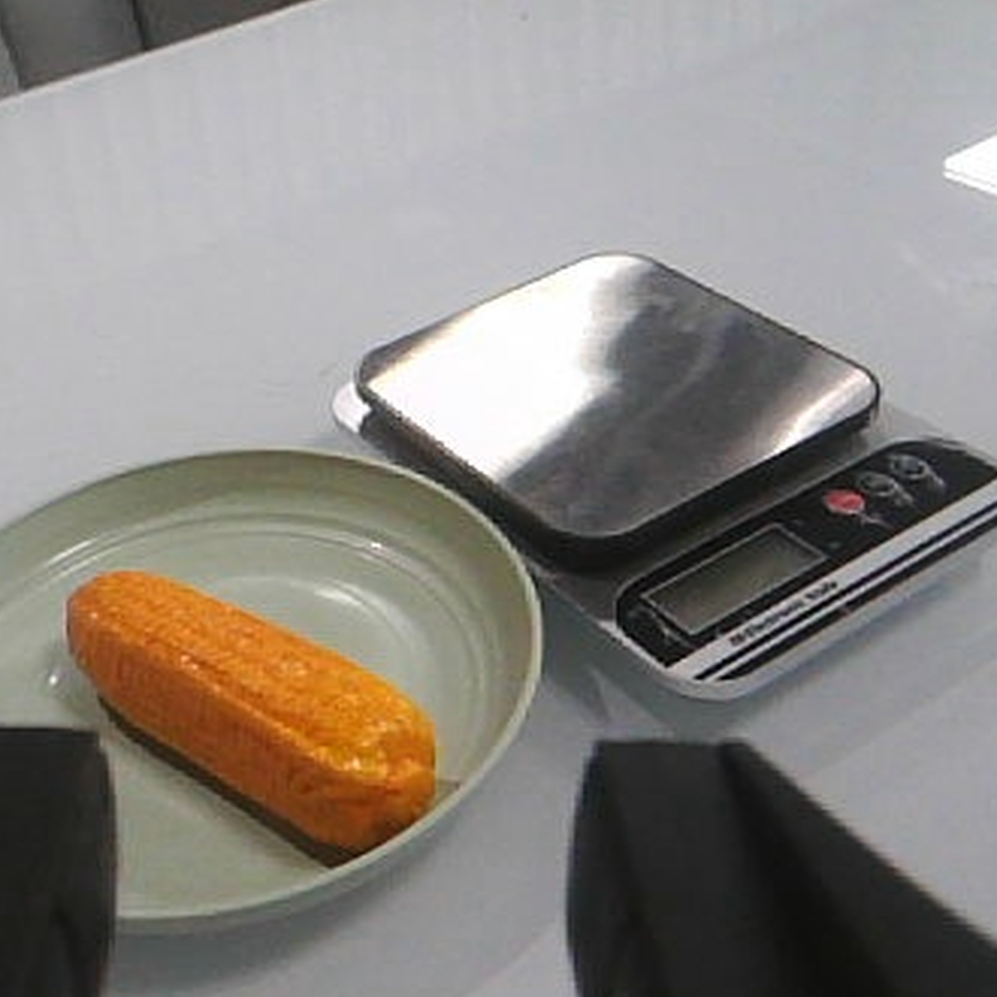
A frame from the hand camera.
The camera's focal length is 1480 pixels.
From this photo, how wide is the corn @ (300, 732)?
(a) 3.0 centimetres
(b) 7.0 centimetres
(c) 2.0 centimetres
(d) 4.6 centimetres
d
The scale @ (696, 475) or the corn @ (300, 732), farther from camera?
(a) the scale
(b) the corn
a
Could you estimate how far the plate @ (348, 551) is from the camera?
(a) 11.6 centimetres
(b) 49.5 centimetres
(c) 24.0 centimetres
b
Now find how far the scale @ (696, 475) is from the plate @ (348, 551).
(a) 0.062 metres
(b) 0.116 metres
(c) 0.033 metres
b
